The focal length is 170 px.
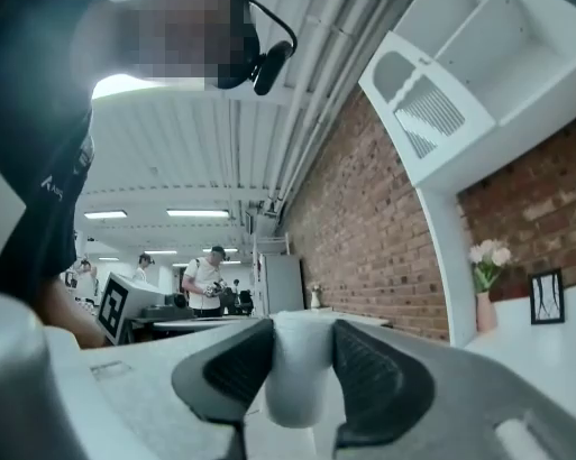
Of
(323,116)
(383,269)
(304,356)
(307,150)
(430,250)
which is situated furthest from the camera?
(307,150)

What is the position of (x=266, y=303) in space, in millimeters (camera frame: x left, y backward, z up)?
(306, -2239, -1014)

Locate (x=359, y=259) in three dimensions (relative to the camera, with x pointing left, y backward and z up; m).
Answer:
(-0.550, -1.220, -0.229)

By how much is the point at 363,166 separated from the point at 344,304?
1.20 metres

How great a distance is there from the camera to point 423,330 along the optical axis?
636mm

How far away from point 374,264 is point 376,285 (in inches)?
5.84

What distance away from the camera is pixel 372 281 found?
3.521 feet

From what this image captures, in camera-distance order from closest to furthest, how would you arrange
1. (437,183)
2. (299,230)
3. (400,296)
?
(437,183), (400,296), (299,230)

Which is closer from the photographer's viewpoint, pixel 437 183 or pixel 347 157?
pixel 437 183

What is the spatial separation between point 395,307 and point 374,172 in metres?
0.90

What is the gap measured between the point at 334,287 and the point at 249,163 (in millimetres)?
2218

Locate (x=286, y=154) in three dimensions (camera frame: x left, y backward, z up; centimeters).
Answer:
(2.5, -209.3, 97.5)

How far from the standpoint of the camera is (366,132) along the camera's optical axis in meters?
1.10

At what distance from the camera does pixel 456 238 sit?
423mm

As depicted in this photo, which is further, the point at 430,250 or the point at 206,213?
the point at 206,213

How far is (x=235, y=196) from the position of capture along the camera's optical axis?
10.330 ft

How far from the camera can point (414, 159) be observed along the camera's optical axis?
0.44 meters

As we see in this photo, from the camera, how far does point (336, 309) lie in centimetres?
154.5

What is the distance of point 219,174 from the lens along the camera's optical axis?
9.150 feet

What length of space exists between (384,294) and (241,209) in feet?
11.55

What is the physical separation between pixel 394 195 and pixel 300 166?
148.7 centimetres

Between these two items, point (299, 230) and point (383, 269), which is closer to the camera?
point (383, 269)

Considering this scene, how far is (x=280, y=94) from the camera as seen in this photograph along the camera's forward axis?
4.825 feet
